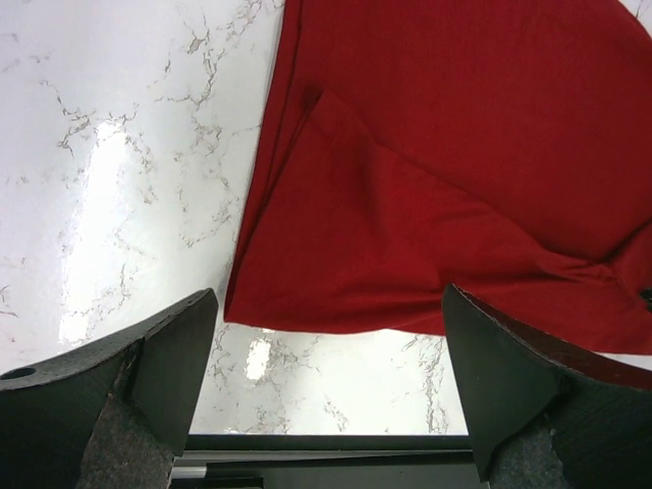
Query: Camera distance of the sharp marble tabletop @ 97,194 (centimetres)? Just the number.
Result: 24.8
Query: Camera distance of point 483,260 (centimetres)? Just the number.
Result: 36.6
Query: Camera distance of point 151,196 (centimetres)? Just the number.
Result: 26.0
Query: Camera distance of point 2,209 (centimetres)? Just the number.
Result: 23.2
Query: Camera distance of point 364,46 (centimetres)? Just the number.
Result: 28.5
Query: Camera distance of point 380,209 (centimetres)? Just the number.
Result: 31.1
